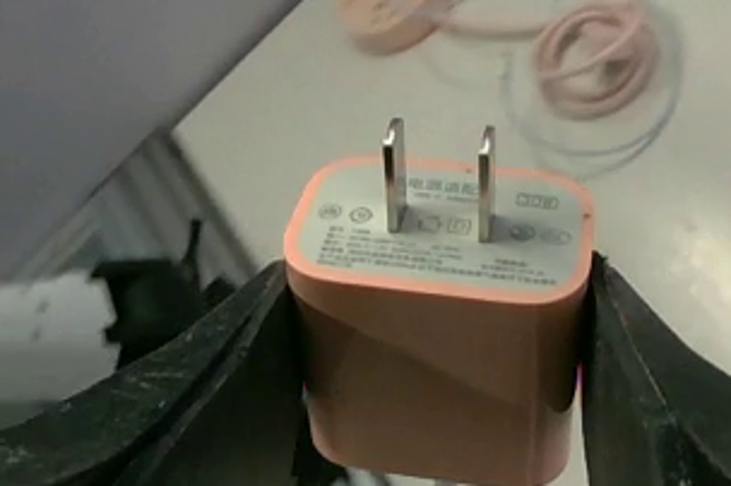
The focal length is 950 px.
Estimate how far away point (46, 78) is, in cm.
77.1
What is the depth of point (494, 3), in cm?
74.7
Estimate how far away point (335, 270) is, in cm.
12.4
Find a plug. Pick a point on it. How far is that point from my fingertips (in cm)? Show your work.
Where the fingertips would meet: pixel (442, 281), depth ~ 14.9 cm
Plug: pixel (438, 316), depth ~ 12.3 cm
Forward = object depth - fingertip depth = 12.3 - 14.9 = -2.6 cm
Right of the fingertips ~ 0.1 cm
Down from the fingertips ~ 0.1 cm
Total distance = sqrt(forward**2 + right**2 + down**2) = sqrt((-2.6)**2 + 0.1**2 + 0.1**2) = 2.6 cm
